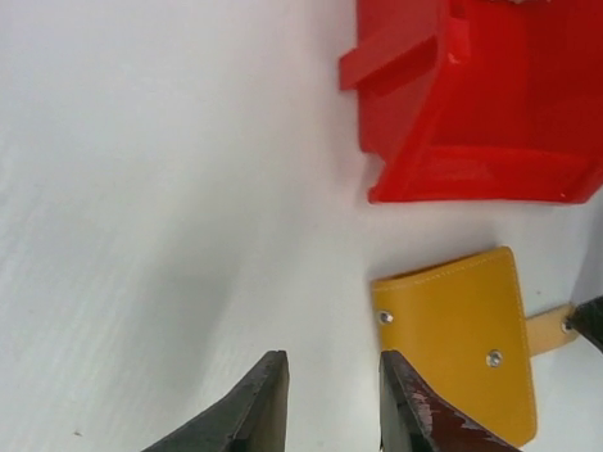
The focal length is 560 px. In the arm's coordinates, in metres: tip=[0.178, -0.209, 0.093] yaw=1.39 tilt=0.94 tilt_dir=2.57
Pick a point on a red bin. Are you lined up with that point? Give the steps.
Red bin: pixel (517, 93)
Spot straight below the gripper: (235, 336)
Gap right in the image ≈ 0.146 m
Gap up in the image ≈ 0.116 m
Image right, in the arm's axes = (cos(yaw), sin(yaw)) = (cos(1.39), sin(1.39)) = (0.180, 0.984)
Image up, in the arm's axes = (-sin(yaw), cos(yaw)) = (-0.984, 0.180)
Move = gap right · image right + gap up · image up = 0.146 · (0.180, 0.984) + 0.116 · (-0.984, 0.180) = (-0.088, 0.165) m
Goal = tip + move = (0.178, -0.209) + (-0.088, 0.165) = (0.090, -0.044) m
Distance to move = √((-0.088)² + 0.165²) = 0.187 m
Lined up (within 0.02 m)? 0.187 ≥ 0.02, so no
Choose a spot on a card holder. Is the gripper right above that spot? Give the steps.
Card holder: pixel (449, 307)
Spot straight below the gripper: (235, 336)
Gap right in the image ≈ 0.095 m
Gap up in the image ≈ 0.009 m
Image right, in the arm's axes = (cos(yaw), sin(yaw)) = (cos(1.39), sin(1.39)) = (0.180, 0.984)
Image up, in the arm's axes = (-sin(yaw), cos(yaw)) = (-0.984, 0.180)
Move = gap right · image right + gap up · image up = 0.095 · (0.180, 0.984) + 0.009 · (-0.984, 0.180) = (0.008, 0.095) m
Goal = tip + move = (0.178, -0.209) + (0.008, 0.095) = (0.186, -0.114) m
Distance to move = √(0.008² + 0.095²) = 0.095 m
Lined up (within 0.02 m)? 0.095 ≥ 0.02, so no
